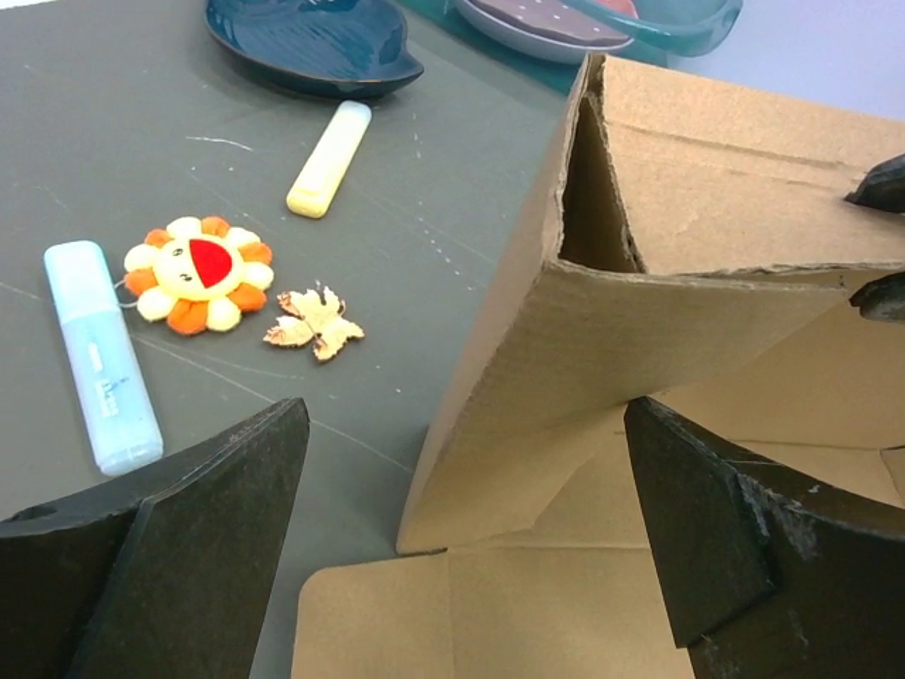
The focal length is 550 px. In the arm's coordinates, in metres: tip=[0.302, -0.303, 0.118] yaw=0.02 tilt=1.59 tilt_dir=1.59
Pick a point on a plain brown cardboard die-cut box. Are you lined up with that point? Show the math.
Plain brown cardboard die-cut box: at (689, 248)
Spot straight below the gripper: (422, 523)
Error right in the image ≈ 0.026 m
Error up in the image ≈ -0.009 m, ignoring height (the point only appears above the landing spot because of the viewpoint)
Image right, in the arm's axes = (cos(yaw), sin(yaw)) = (cos(0.02), sin(0.02)) = (1.000, 0.020)
Image up, in the arm's axes = (-sin(yaw), cos(yaw)) = (-0.020, 1.000)
Move = error right × image right + error up × image up = 0.026 × (1.000, 0.020) + (-0.009) × (-0.020, 1.000) = (0.026, -0.008) m
New position = tip + move = (0.302, -0.303) + (0.026, -0.008) = (0.328, -0.311) m
Distance to move = √(0.026² + (-0.008)²) = 0.027 m
Lined up (within 0.02 m)? 0.027 ≥ 0.02, so no
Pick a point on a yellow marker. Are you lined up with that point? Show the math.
Yellow marker: at (308, 198)
Spot straight below the gripper: (422, 523)
Error right in the image ≈ -0.076 m
Error up in the image ≈ 0.188 m
Image right, in the arm's axes = (cos(yaw), sin(yaw)) = (cos(0.02), sin(0.02)) = (1.000, 0.020)
Image up, in the arm's axes = (-sin(yaw), cos(yaw)) = (-0.020, 1.000)
Move = error right × image right + error up × image up = -0.076 × (1.000, 0.020) + 0.188 × (-0.020, 1.000) = (-0.080, 0.186) m
New position = tip + move = (0.302, -0.303) + (-0.080, 0.186) = (0.222, -0.117) m
Distance to move = √((-0.080)² + 0.186²) = 0.202 m
Lined up (within 0.02 m)? 0.202 ≥ 0.02, so no
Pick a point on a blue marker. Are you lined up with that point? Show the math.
Blue marker: at (123, 432)
Spot straight below the gripper: (422, 523)
Error right in the image ≈ -0.118 m
Error up in the image ≈ 0.029 m
Image right, in the arm's axes = (cos(yaw), sin(yaw)) = (cos(0.02), sin(0.02)) = (1.000, 0.020)
Image up, in the arm's axes = (-sin(yaw), cos(yaw)) = (-0.020, 1.000)
Move = error right × image right + error up × image up = -0.118 × (1.000, 0.020) + 0.029 × (-0.020, 1.000) = (-0.119, 0.027) m
New position = tip + move = (0.302, -0.303) + (-0.119, 0.027) = (0.183, -0.276) m
Distance to move = √((-0.119)² + 0.027²) = 0.122 m
Lined up (within 0.02 m)? 0.122 ≥ 0.02, so no
